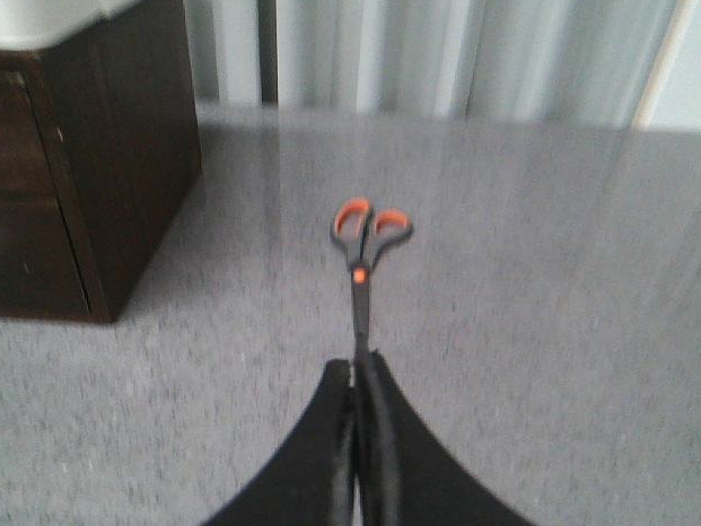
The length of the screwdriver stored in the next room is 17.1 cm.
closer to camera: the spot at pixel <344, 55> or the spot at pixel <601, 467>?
the spot at pixel <601, 467>
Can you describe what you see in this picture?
A pair of black and orange scissors lies on a speckled grey surface in front of my dark gripper, with a dark brown wooden piece of furniture on the left and a pale, vertically ridged backdrop behind.
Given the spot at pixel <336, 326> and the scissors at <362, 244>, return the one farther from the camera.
the scissors at <362, 244>
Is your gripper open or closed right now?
My gripper looks closed, with its fingertips together.
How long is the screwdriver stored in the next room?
The screwdriver stored in the next room is 17.1 cm long.
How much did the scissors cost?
I can't tell the price of the scissors from the picture.
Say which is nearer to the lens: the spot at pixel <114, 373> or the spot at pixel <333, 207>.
the spot at pixel <114, 373>
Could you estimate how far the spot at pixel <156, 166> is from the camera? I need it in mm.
470 millimeters
